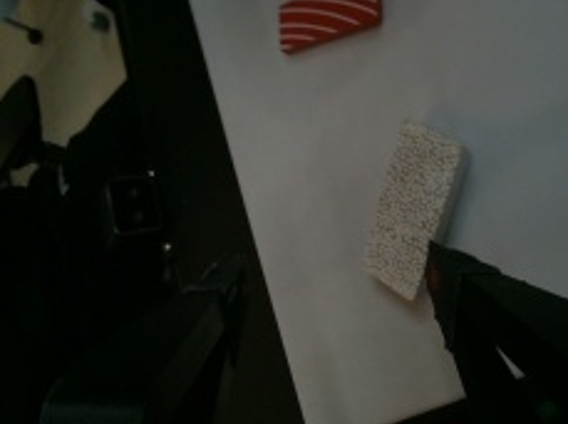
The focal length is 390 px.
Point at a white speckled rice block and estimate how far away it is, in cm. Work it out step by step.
Location: (420, 192)
Edge pixels: (381, 202), (447, 222)
Span in pixels = √((447 − 381)² + (222 − 202)²) = 69 px
Real span ≈ 3.9 cm
Distance = focal length × real span ÷ span in pixels = 390 × 3.9 ÷ 69 = 22.0 cm
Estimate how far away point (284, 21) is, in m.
0.28
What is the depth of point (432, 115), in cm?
23.7
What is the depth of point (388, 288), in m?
0.25
